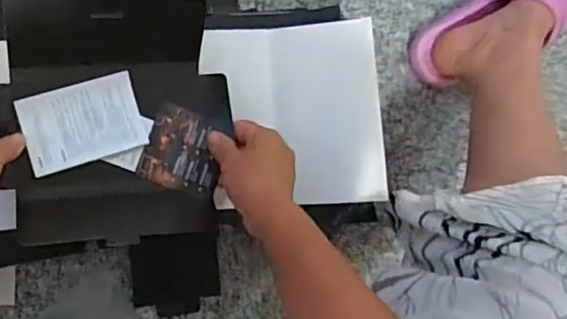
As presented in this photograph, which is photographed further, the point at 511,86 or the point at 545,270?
the point at 511,86

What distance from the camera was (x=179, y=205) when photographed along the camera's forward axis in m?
0.524

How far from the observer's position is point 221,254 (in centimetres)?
65.4

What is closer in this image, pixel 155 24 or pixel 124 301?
pixel 155 24

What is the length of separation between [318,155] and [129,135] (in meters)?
0.197

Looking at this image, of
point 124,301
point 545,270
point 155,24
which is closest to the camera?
point 545,270

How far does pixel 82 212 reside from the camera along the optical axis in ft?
1.635

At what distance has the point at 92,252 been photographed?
607 mm

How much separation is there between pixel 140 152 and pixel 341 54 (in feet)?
0.728

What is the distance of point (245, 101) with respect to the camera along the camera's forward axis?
1.987ft

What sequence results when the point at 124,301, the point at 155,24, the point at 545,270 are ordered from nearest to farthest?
the point at 545,270, the point at 155,24, the point at 124,301

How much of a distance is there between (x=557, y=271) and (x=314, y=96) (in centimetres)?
25.4

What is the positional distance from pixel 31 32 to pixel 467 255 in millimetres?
407

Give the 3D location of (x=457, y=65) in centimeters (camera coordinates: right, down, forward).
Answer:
(18.1, -10.4, 67.3)

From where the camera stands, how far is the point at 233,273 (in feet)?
2.165

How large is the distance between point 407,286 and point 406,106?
25.7 centimetres

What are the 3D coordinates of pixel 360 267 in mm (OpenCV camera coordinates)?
(82, 123, 708)

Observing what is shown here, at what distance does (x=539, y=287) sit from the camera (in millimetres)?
445

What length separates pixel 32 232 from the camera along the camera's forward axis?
0.480 m

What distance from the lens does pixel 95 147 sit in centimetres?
49.8

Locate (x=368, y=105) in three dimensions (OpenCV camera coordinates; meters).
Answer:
(0.077, -0.054, 0.584)

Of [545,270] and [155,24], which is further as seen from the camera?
[155,24]

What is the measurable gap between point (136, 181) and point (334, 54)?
23.3 centimetres
